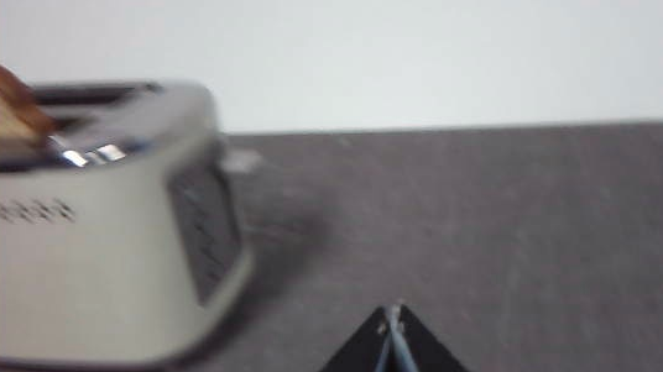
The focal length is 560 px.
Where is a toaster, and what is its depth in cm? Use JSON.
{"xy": [105, 229], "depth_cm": 33.6}
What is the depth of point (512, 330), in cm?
42.3
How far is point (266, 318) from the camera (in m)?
0.46
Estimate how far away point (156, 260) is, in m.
0.36
